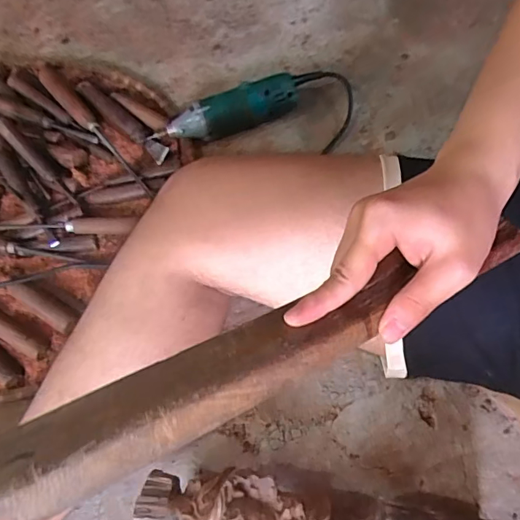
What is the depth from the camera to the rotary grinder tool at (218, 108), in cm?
63.4
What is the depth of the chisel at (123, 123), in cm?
64.8
